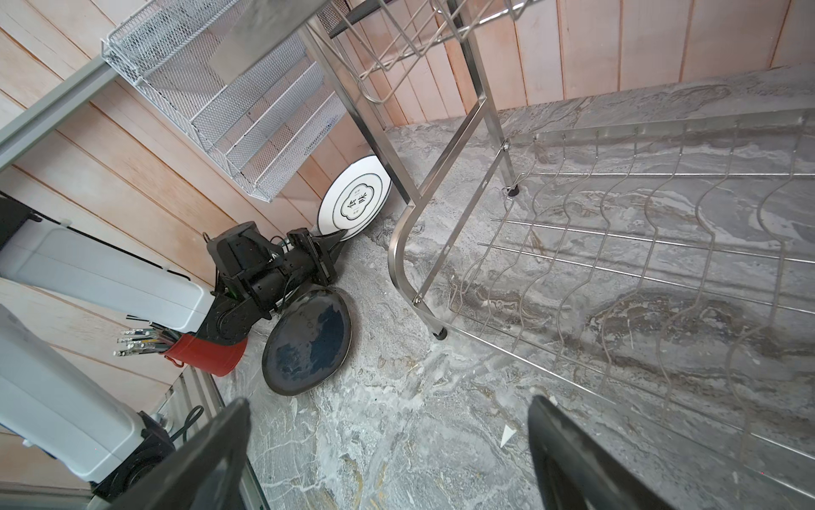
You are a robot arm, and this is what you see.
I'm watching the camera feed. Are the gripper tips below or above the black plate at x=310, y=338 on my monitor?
Below

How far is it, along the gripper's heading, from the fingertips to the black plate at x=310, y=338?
Around 0.296 meters

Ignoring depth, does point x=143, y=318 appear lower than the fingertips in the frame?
No

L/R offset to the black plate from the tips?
Left: 0.123 meters

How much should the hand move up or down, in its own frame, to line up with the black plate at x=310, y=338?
Down: 0.244 meters

